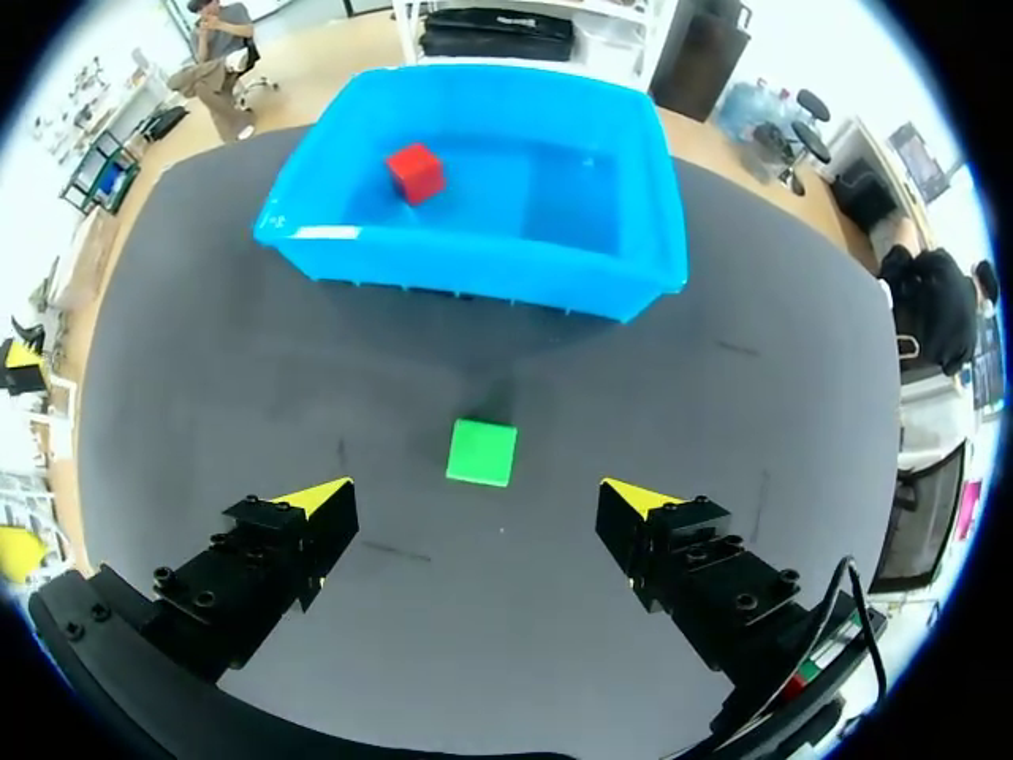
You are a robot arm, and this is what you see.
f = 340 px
the plain green cube at (480,458) grip opening (centimeters): 3
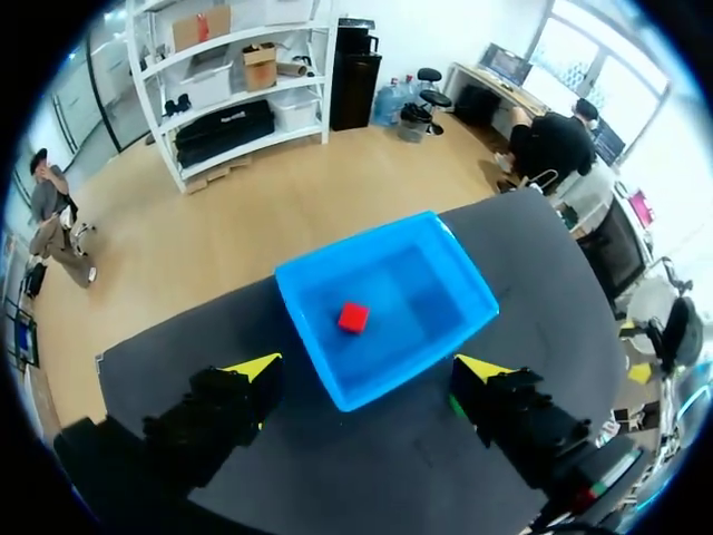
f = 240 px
the small red cube grip opening (centimeters): 3
